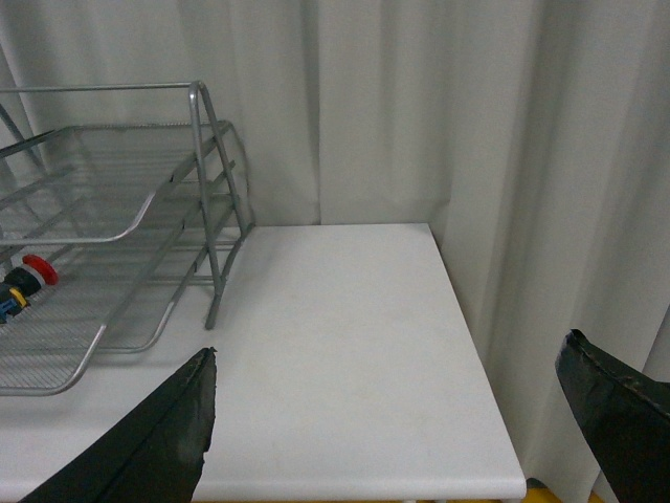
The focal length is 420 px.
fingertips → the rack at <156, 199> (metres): 0.350
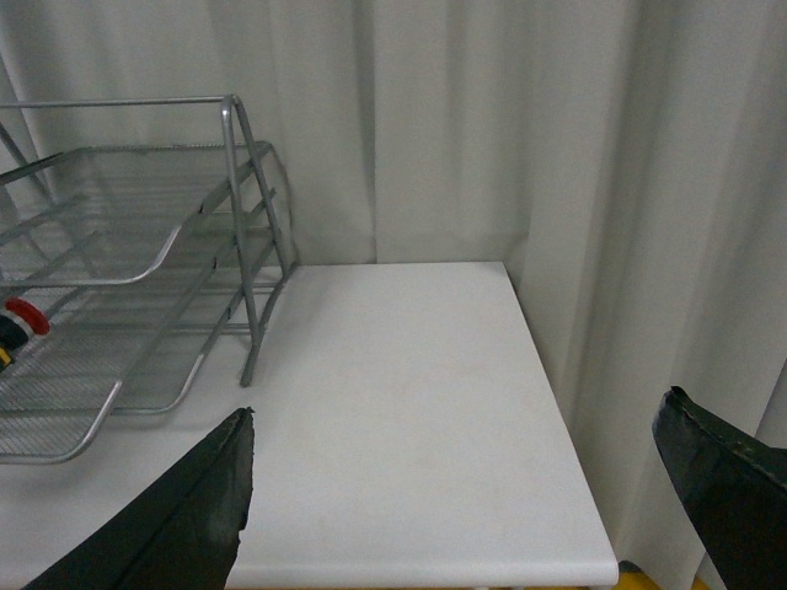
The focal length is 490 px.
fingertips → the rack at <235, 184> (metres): 0.445
